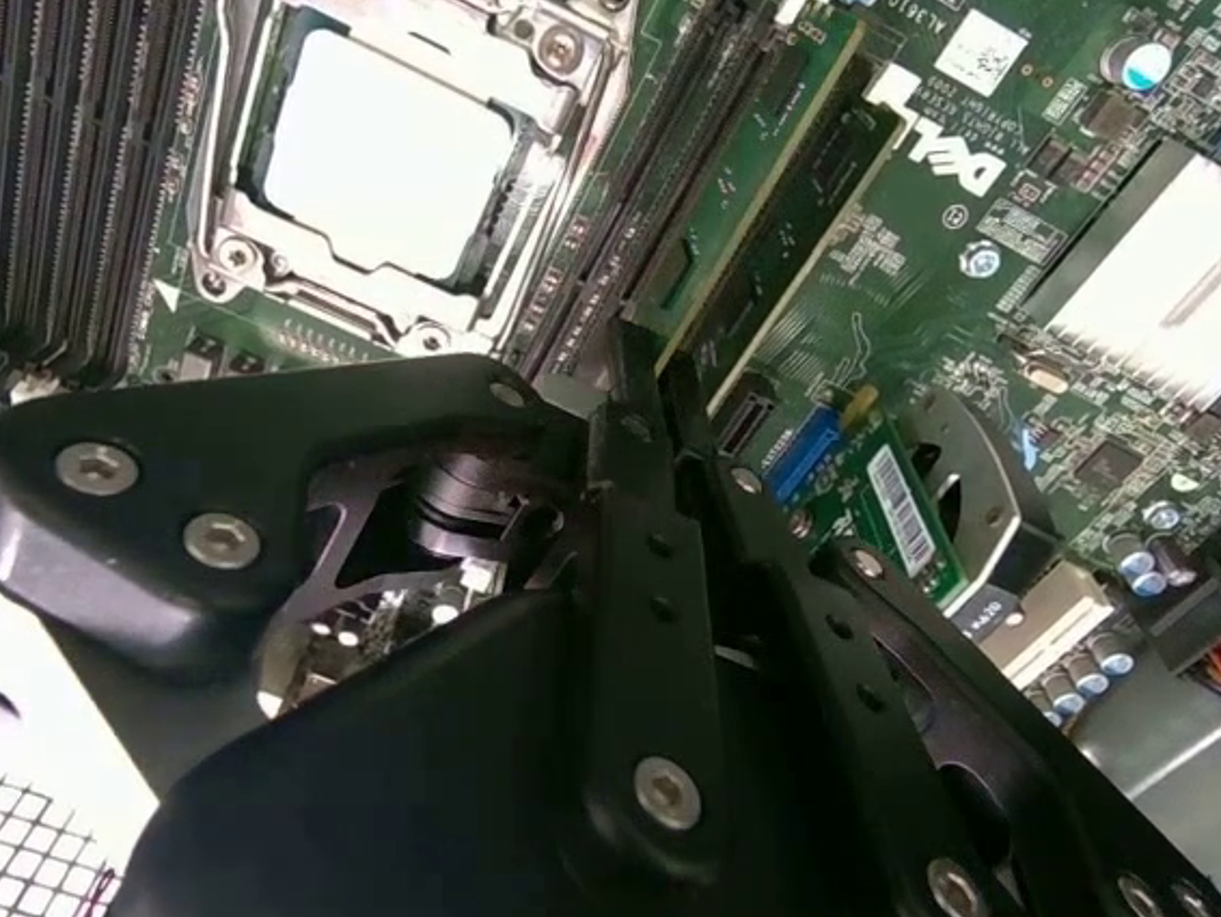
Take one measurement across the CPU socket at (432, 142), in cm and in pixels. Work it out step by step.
True size ≈ 7.3 cm
Endpoints: (232, 98), (584, 177)
Size in pixels = √((584 - 232)² + (177 - 98)²) = 361 px
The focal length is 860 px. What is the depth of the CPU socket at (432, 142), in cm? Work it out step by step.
Distance = focal length × true size / size in pixels = 860 × 7.3 / 361 = 17.4 cm
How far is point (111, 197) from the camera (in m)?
0.189
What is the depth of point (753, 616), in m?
0.105
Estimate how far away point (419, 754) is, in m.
0.067
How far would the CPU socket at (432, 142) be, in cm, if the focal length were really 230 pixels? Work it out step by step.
Distance = focal length × true size / size in pixels = 230 × 7.3 / 361 = 4.7 cm
